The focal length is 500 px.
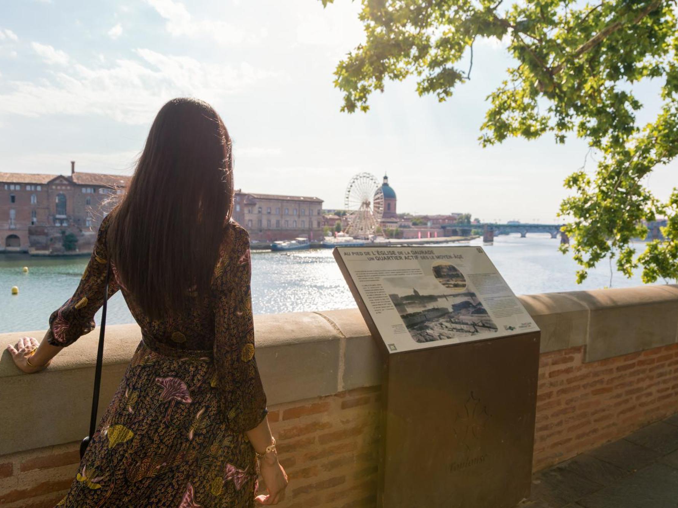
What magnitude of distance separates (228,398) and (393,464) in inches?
41.2

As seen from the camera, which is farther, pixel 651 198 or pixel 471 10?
pixel 651 198

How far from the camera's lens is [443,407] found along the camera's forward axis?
221cm

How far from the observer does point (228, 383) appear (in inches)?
52.1

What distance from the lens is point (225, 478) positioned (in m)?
1.35

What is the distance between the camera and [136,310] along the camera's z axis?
1350 mm

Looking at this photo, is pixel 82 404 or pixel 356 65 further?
pixel 356 65

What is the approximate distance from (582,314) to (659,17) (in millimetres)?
6023

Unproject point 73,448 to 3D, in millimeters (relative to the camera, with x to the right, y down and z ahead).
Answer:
(-885, 650, 1677)

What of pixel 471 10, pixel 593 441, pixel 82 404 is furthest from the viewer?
pixel 471 10

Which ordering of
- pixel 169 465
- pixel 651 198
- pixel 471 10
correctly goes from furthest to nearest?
pixel 651 198 > pixel 471 10 > pixel 169 465

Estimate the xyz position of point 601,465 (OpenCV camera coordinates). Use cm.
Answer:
(169, 136, 316)

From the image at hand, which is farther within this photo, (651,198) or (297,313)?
(651,198)

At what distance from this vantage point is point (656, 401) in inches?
151

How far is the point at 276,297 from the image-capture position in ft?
115

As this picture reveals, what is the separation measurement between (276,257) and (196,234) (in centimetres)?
6122

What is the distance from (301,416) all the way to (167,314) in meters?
1.00

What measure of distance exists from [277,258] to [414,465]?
59.1 meters

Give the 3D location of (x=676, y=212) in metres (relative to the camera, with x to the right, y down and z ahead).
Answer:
(6.50, -0.79, 9.43)

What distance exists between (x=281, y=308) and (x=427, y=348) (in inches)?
1179

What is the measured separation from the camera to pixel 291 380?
201 centimetres

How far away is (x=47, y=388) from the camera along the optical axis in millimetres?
1578

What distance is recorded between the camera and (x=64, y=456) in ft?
5.46
